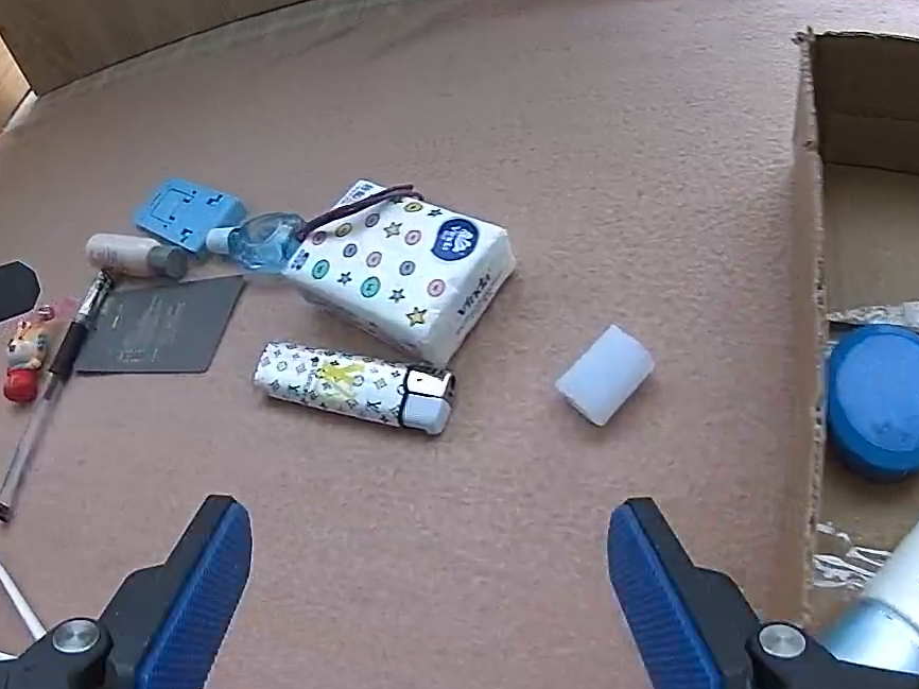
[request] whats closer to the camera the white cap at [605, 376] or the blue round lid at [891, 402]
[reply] blue round lid
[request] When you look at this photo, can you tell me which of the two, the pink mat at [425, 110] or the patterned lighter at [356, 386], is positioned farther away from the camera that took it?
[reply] pink mat
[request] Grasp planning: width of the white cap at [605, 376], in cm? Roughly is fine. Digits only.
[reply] 2
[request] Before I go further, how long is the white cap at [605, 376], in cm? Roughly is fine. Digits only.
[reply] 3
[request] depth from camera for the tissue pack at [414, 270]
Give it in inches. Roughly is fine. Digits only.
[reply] 9
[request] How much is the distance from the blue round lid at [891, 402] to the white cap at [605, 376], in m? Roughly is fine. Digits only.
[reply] 0.09
